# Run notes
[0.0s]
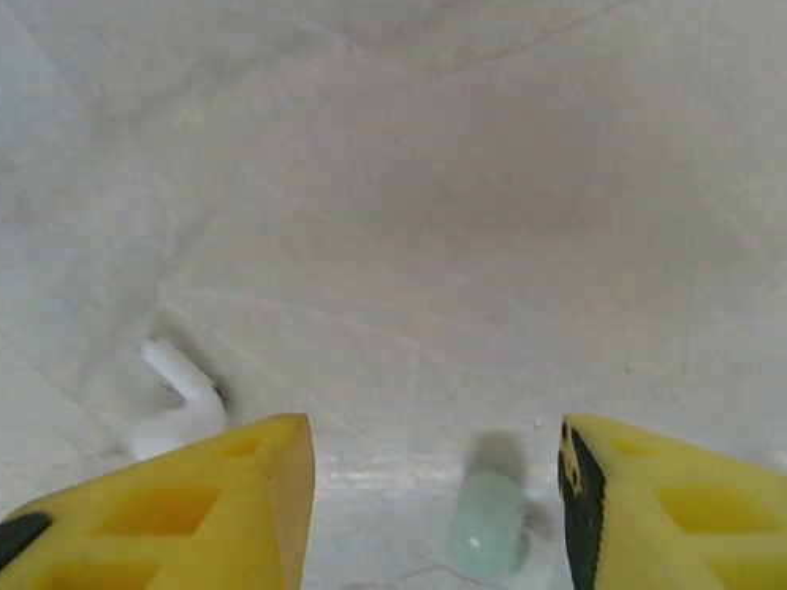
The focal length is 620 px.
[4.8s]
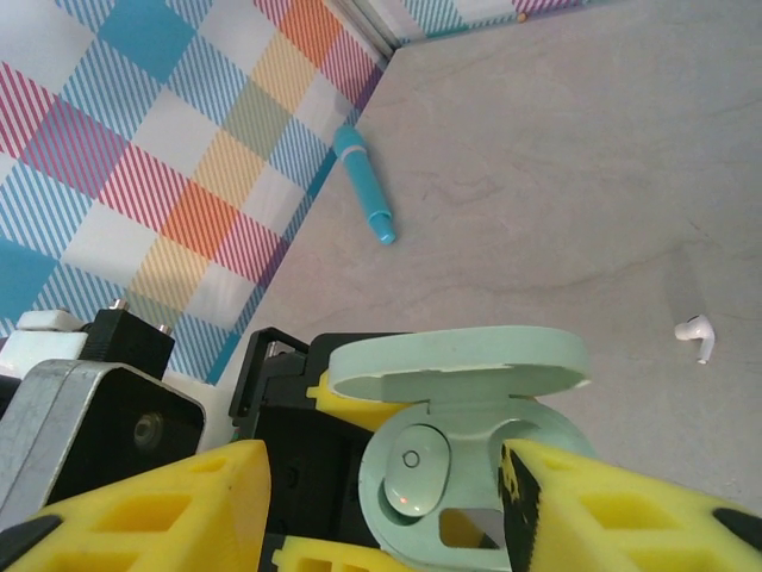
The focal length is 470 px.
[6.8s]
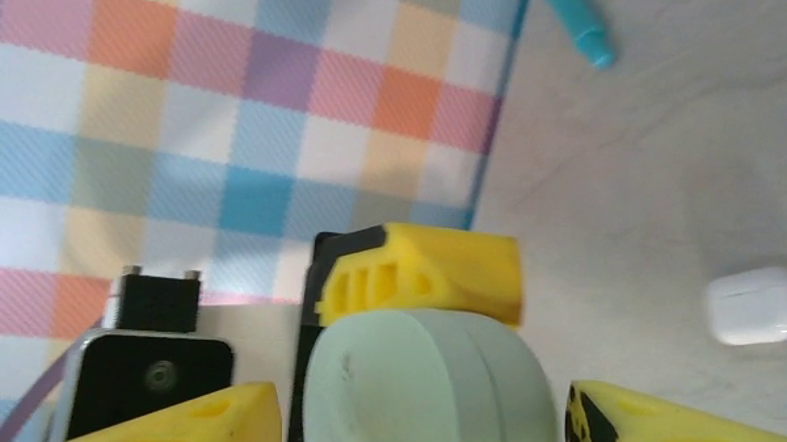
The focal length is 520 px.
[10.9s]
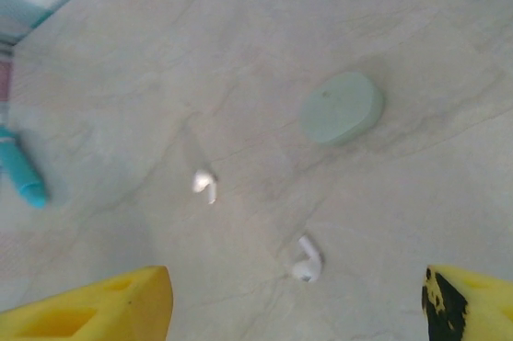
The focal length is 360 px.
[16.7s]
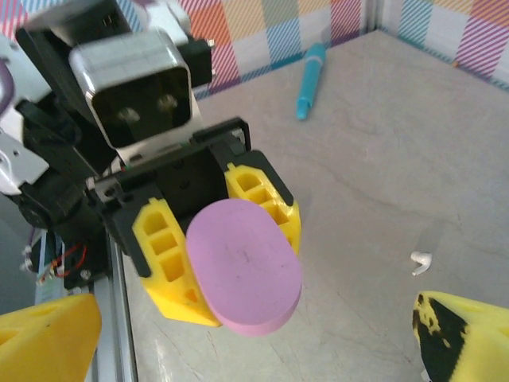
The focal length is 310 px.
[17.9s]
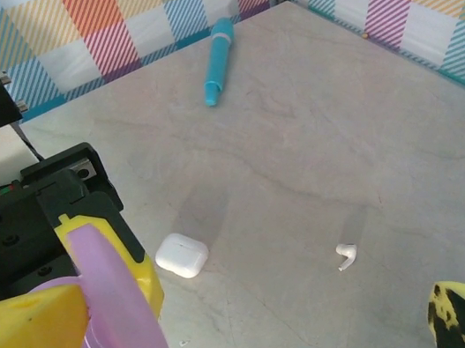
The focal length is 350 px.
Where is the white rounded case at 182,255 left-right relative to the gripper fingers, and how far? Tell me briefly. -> Maybe 8.2 centimetres to the left.
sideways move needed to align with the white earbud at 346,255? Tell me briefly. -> Roughly 10.4 centimetres to the right for the white earbud at 346,255.
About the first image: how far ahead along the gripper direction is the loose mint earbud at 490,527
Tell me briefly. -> 2.5 centimetres from the fingertips.
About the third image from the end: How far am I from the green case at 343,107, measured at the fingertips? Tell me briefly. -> Estimated at 16.3 centimetres.
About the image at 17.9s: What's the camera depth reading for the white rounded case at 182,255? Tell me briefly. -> Roughly 39.9 centimetres from the viewpoint.
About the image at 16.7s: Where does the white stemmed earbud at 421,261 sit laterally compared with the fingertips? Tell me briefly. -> That's 20.2 centimetres to the right.
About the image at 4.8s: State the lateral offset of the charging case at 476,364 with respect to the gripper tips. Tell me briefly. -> Maybe 1.8 centimetres to the right.
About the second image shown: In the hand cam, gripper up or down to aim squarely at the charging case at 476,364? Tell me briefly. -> Should be up.
